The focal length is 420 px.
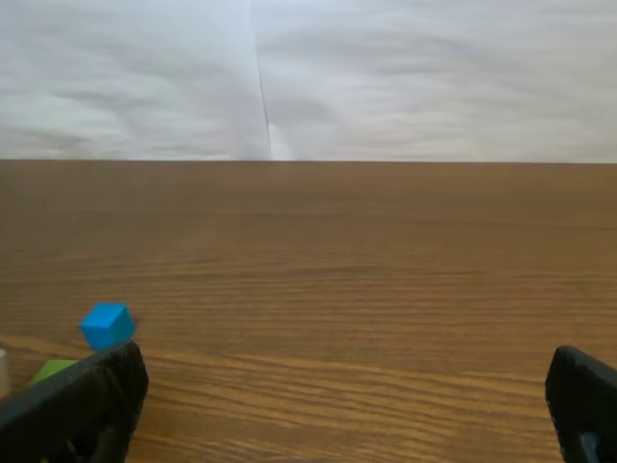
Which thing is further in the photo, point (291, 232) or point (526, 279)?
point (291, 232)

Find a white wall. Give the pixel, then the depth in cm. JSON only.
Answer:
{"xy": [449, 77], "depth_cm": 54.1}

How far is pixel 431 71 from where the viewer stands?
1.776 feet

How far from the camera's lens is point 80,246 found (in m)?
0.505

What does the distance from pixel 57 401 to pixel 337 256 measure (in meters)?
0.365

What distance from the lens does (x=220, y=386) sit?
0.311m

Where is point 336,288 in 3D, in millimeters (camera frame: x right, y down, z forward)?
(26, 53, 391)

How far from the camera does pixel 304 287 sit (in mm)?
398

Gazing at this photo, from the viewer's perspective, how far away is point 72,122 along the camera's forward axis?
718 millimetres

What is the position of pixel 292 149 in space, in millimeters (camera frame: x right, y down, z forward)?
(-23, -125, 650)

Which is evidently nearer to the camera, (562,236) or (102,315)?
(102,315)

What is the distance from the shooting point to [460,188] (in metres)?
0.532

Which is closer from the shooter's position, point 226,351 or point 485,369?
point 485,369

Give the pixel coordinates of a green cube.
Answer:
(53, 368)

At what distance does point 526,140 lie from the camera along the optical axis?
559 mm

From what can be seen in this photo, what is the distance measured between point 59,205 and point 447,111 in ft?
1.789

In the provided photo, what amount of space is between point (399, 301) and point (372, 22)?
1.196ft

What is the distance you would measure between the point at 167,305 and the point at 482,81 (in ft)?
1.520

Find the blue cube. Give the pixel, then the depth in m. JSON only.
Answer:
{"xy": [108, 326], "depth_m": 0.343}

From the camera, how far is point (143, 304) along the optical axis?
402mm
